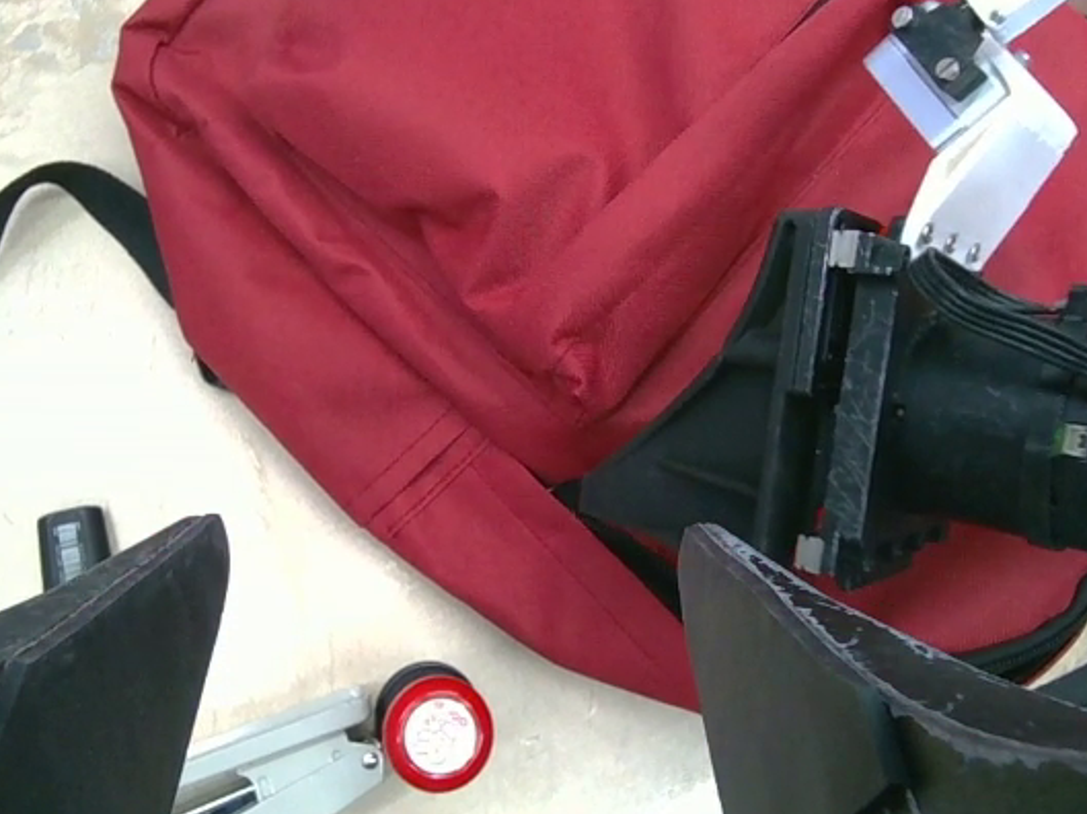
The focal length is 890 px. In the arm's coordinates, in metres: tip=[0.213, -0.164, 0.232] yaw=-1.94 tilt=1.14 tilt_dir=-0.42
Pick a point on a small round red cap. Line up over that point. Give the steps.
Small round red cap: pixel (436, 730)
Going straight down, the gripper lands at: (407, 614)
Offset right in the image ≈ 0.009 m
Offset up in the image ≈ -0.039 m
Image right, in the arm's axes = (cos(yaw), sin(yaw)) = (cos(-1.94), sin(-1.94)) = (-0.361, -0.933)
Image up, in the arm's axes = (-sin(yaw), cos(yaw)) = (0.933, -0.361)
Move = offset right × image right + offset up × image up = 0.009 × (-0.361, -0.933) + (-0.039) × (0.933, -0.361) = (-0.040, 0.006) m
Goal = tip + move = (0.213, -0.164) + (-0.040, 0.006) = (0.173, -0.158) m
Distance to move = √((-0.040)² + 0.006²) = 0.040 m
Lined up to begin with (within 0.02 m)? 0.040 ≥ 0.02, so no
